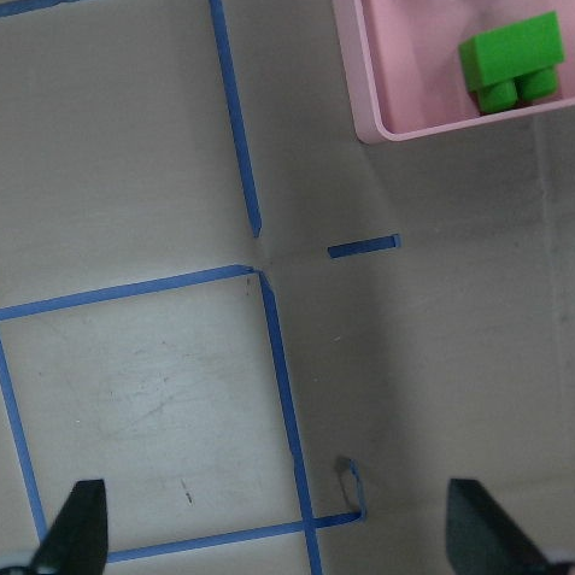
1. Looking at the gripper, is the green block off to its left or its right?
Right.
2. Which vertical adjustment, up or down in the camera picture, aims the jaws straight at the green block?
Up.
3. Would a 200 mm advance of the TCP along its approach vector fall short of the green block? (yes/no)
Yes.
